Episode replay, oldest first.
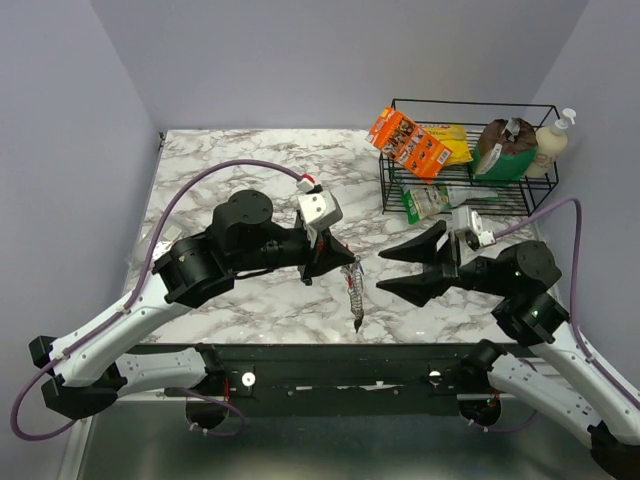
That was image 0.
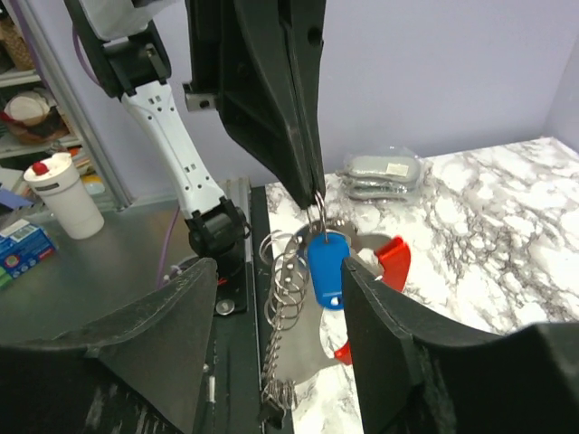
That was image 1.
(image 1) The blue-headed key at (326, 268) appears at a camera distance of 7.0 in.
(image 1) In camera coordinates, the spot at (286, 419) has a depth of 17.3 in.
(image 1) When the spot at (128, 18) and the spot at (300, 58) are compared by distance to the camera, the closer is the spot at (300, 58).
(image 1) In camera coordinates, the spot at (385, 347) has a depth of 2.9 in.
